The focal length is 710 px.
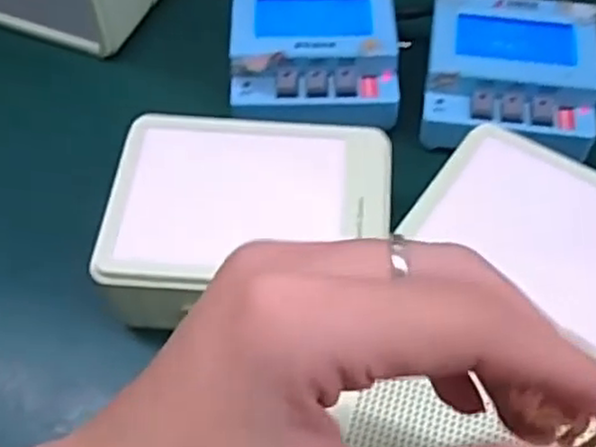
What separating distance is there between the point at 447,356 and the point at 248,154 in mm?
266

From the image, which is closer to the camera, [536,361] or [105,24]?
[536,361]

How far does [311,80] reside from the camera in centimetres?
43.1

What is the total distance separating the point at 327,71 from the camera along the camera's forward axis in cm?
43.2

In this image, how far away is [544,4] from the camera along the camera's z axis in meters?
0.444

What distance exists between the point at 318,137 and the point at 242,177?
4.8cm

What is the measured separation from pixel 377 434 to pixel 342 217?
13.7 cm

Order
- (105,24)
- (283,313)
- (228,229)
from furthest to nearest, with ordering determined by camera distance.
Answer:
(105,24)
(228,229)
(283,313)

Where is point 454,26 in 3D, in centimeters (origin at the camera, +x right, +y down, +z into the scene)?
(9.7, -12.2, 43.8)

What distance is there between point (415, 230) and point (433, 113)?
3.95 inches

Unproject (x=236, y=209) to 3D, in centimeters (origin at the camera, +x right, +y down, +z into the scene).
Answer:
(-3.1, -0.7, 36.0)

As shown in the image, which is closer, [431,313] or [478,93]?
[431,313]

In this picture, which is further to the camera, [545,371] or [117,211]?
[117,211]

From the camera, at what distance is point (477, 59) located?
418 mm

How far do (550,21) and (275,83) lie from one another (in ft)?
0.578

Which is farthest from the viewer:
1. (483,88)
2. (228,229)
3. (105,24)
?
(105,24)

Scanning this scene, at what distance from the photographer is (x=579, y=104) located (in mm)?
412

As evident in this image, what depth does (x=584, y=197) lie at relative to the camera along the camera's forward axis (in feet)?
1.142

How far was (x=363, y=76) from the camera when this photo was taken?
43.3 centimetres

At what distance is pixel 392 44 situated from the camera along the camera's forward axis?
428 millimetres

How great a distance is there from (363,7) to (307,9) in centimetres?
3.5

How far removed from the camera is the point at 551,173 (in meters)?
0.359

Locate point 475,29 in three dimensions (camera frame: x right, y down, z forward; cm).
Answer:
(11.0, -12.0, 43.5)
